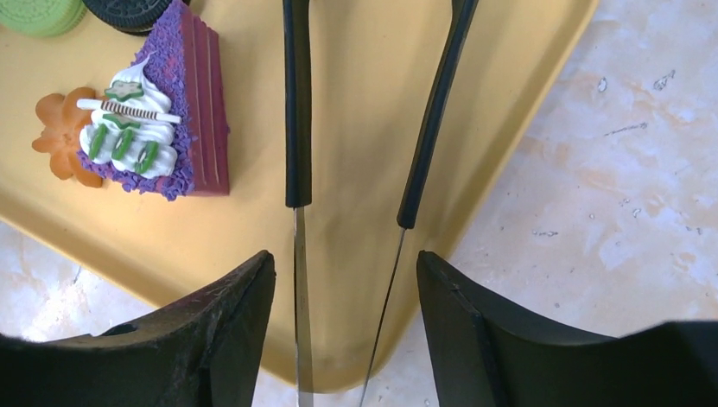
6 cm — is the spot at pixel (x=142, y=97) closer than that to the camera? Nope
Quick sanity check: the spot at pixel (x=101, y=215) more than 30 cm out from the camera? Nope
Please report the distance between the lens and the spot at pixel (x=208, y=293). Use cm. About 9.9 cm
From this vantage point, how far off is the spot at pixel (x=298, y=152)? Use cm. About 12.8 cm
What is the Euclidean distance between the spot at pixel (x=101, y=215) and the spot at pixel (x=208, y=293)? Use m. About 0.112 m
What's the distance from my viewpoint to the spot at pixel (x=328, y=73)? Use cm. About 16.1 cm
